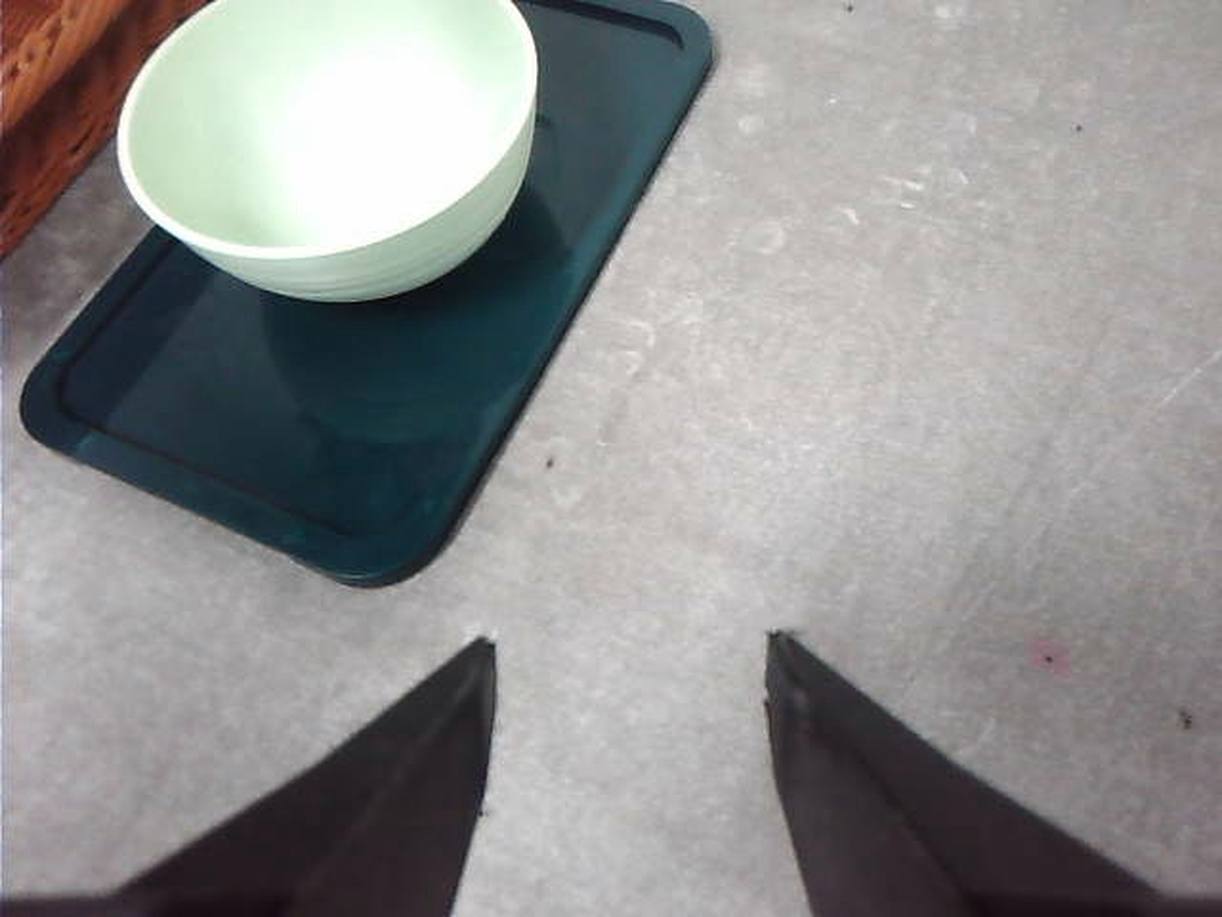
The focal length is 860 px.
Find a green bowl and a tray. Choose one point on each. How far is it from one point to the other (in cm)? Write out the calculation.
Green bowl: pixel (333, 148), depth: about 32.3 cm
Tray: pixel (337, 434), depth: about 28.5 cm
Gap across the image: about 10.8 cm
Depth gap = 32.3 - 28.5 = 3.8 cm
Straight-line distance = sqrt(gap across the image^2 + depth gap^2) = sqrt(10.8^2 + 3.8^2) = 11.4 cm
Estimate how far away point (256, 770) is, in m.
0.243
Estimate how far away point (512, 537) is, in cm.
27.0
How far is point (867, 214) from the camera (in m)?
0.316
